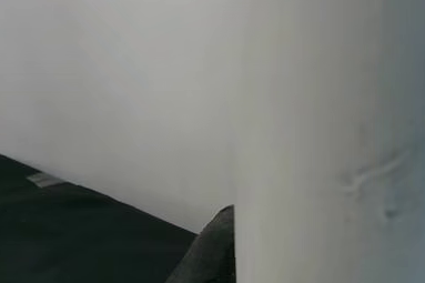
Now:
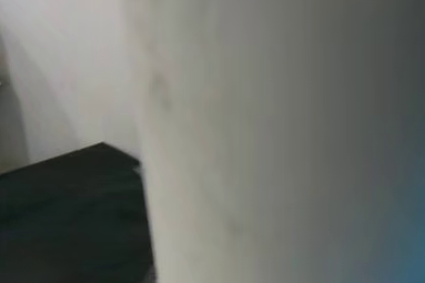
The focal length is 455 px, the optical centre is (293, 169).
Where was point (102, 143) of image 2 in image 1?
out of view
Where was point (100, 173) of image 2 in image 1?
out of view
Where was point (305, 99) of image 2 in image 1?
out of view
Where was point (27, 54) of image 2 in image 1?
out of view
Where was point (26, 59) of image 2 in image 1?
out of view
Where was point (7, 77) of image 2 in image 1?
out of view
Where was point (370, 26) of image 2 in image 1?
out of view
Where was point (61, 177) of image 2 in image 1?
out of view
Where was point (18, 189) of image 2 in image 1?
out of view
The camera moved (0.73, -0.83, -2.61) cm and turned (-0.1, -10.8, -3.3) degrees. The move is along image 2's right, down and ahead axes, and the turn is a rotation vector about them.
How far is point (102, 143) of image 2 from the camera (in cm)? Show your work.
Match in image 1: out of view, so can't triangulate
Depth by eye ~ 89.7 cm
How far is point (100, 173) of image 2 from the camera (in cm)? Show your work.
Match in image 1: out of view, so can't triangulate
Depth by eye ~ 81.7 cm
